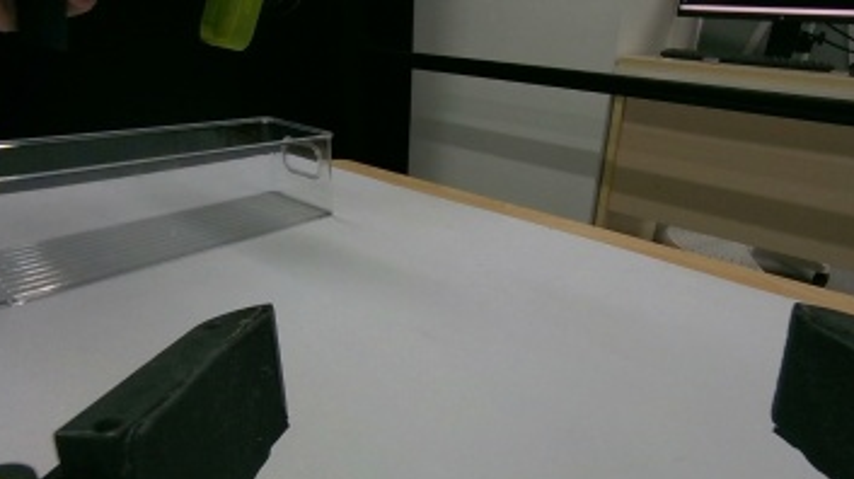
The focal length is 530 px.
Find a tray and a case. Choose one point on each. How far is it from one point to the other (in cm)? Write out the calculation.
Tray: at (141, 182), depth ≈ 34.7 cm
Case: at (231, 22), depth ≈ 34.9 cm
Gap in the image plane ≈ 12.2 cm
Depth gap = 34.9 - 34.7 = 0.2 cm
Distance = sqrt(gap in the image plane^2 + depth gap^2) = sqrt(12.2^2 + 0.2^2) = 12.2 cm
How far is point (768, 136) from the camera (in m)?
1.25
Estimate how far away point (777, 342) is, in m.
0.33
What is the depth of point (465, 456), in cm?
22.4
